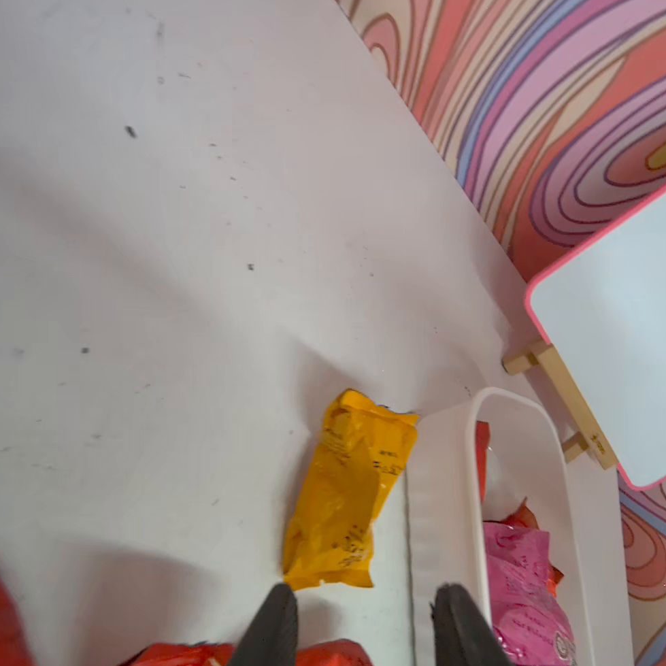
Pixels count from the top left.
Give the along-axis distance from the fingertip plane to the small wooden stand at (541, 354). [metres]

That'd be 0.356 metres.

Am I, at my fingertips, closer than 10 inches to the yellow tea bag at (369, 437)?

Yep

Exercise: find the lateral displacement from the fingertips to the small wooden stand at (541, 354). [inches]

Looks like 7.2 inches right.

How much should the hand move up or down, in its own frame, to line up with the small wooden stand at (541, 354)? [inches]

The gripper should go 4.9 inches down.

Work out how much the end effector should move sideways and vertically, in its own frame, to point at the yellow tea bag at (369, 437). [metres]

Move the gripper 0.003 metres right and 0.059 metres down.

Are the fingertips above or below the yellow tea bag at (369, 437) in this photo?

In the photo, the fingertips are below the yellow tea bag at (369, 437).

